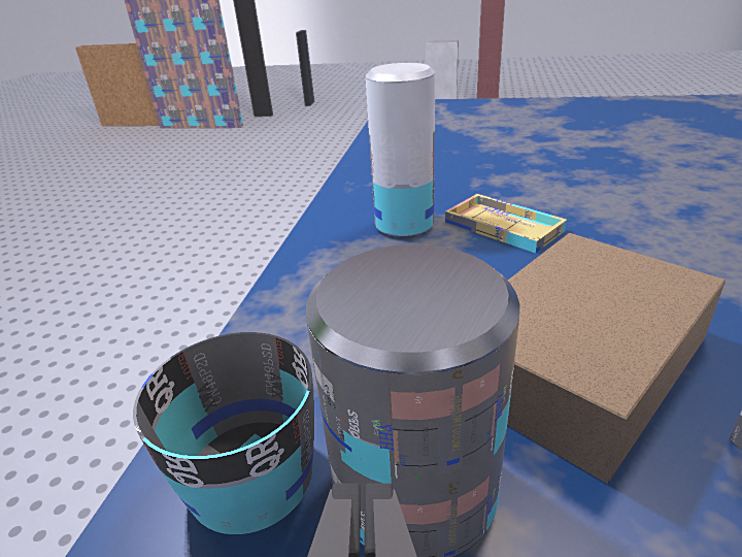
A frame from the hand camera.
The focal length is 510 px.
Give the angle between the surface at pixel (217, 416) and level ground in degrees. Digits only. 81
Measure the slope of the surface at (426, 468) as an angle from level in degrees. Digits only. 90
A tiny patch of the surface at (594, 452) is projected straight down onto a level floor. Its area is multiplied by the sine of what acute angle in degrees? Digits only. 0
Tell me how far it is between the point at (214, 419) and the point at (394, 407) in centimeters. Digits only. 14
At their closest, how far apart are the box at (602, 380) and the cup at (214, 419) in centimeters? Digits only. 8
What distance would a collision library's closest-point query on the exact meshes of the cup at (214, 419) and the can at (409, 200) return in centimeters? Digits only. 21
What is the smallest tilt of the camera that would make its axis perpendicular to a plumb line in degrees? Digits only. 32
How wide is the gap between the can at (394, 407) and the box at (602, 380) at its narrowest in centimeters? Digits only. 2
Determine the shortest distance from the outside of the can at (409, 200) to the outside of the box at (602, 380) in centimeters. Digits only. 12
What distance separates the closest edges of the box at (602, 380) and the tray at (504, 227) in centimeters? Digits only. 5
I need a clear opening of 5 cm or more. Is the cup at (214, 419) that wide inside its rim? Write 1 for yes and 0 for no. 1
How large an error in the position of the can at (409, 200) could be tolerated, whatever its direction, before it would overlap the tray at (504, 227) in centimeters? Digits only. 1
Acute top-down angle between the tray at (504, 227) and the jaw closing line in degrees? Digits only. 46
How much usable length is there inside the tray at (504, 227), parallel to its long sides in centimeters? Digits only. 8
